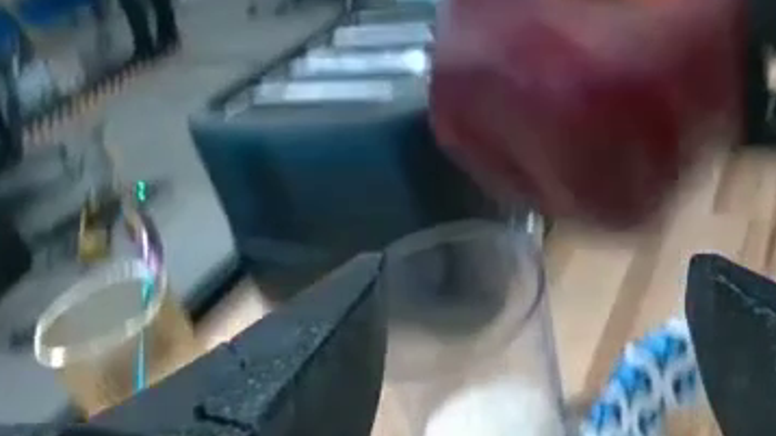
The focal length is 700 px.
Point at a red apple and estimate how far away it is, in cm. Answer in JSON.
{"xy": [588, 55], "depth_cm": 10.5}
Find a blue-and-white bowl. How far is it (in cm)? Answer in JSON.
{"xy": [655, 380], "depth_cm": 35.9}
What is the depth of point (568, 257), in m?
0.526
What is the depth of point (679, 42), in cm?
10.6
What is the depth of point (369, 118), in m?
0.423
